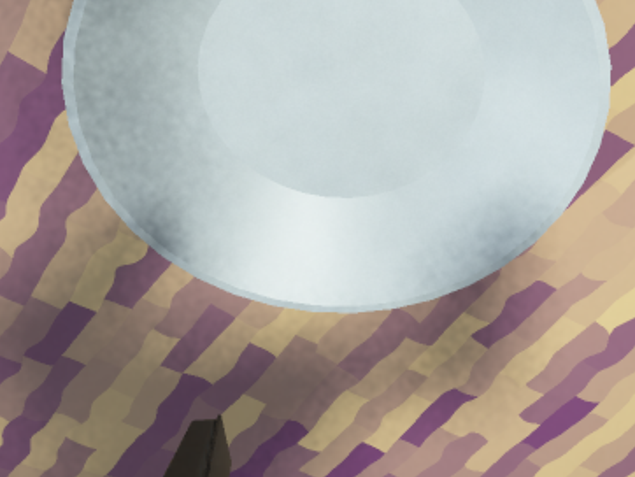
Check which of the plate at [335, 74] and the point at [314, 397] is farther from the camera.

The point at [314, 397].

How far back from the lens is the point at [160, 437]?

37.6 centimetres.

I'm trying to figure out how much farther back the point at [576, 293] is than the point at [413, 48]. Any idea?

6.4 centimetres.

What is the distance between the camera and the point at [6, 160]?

29.2 centimetres.

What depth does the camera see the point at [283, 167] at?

28.5 centimetres.

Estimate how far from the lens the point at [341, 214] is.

29.3 centimetres.

